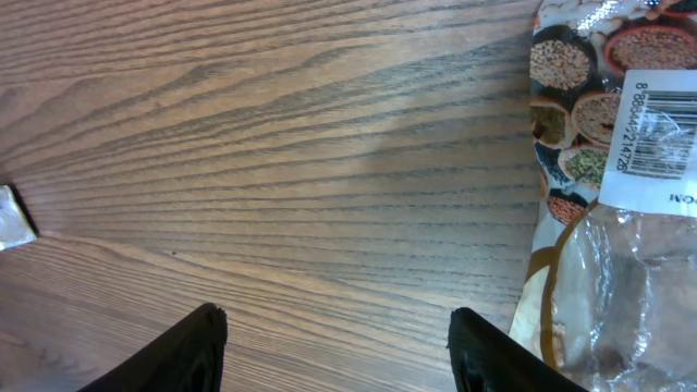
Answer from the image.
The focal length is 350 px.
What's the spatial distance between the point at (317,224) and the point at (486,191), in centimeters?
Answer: 8.7cm
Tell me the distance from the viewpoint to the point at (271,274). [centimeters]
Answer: 21.8cm
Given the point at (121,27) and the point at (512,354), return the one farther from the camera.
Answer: the point at (121,27)
